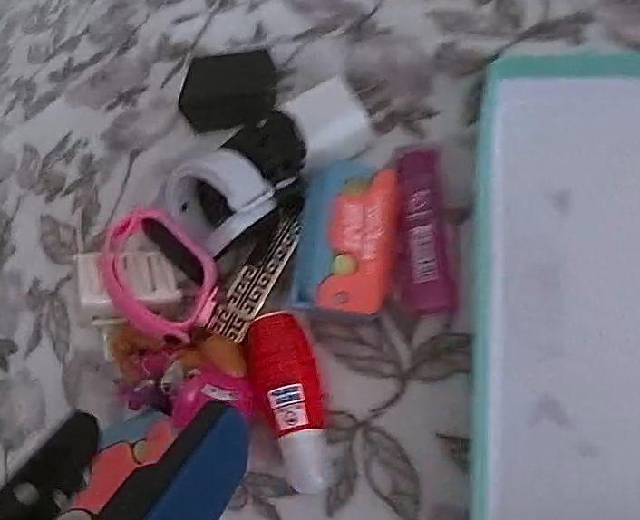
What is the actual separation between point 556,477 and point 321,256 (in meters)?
0.130

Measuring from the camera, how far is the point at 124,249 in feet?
0.893

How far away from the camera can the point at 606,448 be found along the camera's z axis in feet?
0.609

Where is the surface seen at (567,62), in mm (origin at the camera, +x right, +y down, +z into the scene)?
(114, -96, 235)

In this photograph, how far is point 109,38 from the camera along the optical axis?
0.439 meters

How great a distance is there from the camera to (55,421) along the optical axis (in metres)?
0.285

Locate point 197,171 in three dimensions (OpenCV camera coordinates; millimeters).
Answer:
(-58, -40, 254)

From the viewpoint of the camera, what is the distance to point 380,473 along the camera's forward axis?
0.711ft

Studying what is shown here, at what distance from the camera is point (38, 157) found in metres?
0.393

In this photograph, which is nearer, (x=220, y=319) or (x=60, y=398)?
(x=220, y=319)

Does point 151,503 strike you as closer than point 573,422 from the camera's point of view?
Yes

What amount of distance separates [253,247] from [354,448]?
105mm

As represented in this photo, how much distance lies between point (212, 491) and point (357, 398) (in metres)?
0.143

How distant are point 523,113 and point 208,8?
0.266m

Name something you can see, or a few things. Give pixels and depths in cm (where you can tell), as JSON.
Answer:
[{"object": "black charger", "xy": [229, 90], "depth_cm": 30.8}, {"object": "red tube", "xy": [288, 389], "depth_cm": 22.5}, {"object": "pink watch band", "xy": [157, 271]}]

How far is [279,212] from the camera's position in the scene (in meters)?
0.269

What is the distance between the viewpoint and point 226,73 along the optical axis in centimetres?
31.4

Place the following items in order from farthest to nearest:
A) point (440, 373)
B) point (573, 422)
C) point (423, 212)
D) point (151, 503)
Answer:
point (423, 212), point (440, 373), point (573, 422), point (151, 503)
